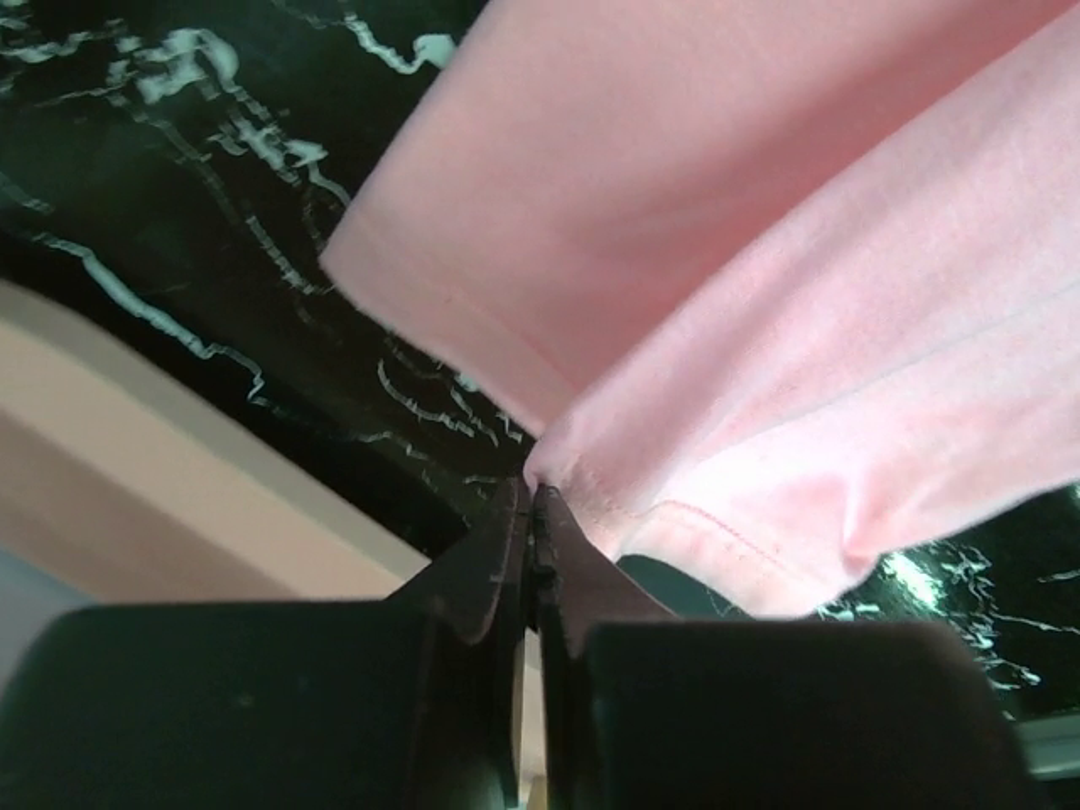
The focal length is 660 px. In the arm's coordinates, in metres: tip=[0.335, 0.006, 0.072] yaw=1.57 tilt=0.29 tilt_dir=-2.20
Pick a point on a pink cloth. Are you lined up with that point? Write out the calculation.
Pink cloth: at (841, 277)
Going straight down, the gripper lands at: (577, 369)
Error right in the picture ≈ 0.055 m
Error up in the picture ≈ 0.047 m
Picture right, in the arm's axes = (cos(yaw), sin(yaw)) = (cos(1.57), sin(1.57)) = (0.001, 1.000)
Picture up, in the arm's axes = (-sin(yaw), cos(yaw)) = (-1.000, 0.001)
Move = error right · picture right + error up · picture up = 0.055 · (0.001, 1.000) + 0.047 · (-1.000, 0.001) = (-0.047, 0.055) m
New position = tip + move = (0.335, 0.006) + (-0.047, 0.055) = (0.288, 0.061) m
Length of the move = √((-0.047)² + 0.055²) = 0.072 m
Lined up (within 0.02 m)? 0.072 ≥ 0.02, so no
